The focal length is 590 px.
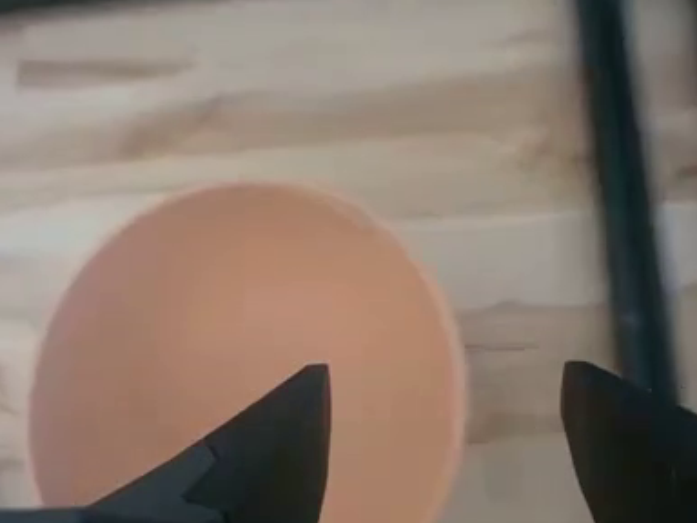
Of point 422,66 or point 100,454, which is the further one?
point 422,66

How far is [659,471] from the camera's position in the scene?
0.232 feet

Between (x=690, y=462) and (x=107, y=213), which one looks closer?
(x=690, y=462)

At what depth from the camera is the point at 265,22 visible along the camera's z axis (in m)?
0.309

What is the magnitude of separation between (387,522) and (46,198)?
0.241 metres

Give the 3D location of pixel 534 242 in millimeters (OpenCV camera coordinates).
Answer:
(82, -8, 252)

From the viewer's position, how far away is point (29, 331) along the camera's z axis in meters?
0.296

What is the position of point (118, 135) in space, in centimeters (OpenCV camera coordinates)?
(-11.6, -6.4, 31.2)

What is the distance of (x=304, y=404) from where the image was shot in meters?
0.087

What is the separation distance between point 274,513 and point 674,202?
23.0cm

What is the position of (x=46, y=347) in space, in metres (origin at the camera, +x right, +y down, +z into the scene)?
(-0.103, 0.030, 0.208)

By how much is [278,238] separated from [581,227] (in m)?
0.131

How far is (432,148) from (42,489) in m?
0.203

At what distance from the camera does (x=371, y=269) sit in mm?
201

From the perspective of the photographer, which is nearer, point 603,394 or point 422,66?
point 603,394

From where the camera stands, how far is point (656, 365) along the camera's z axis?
8.53 inches

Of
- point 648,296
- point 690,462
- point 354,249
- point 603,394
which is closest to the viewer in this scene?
point 690,462

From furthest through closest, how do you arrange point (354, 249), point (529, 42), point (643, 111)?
point (529, 42) → point (643, 111) → point (354, 249)

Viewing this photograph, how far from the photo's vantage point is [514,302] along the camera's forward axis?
24.8cm

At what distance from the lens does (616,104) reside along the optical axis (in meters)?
0.249

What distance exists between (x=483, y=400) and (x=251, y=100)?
0.599 feet

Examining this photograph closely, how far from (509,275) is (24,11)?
301 millimetres

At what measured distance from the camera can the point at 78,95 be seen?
0.323 m
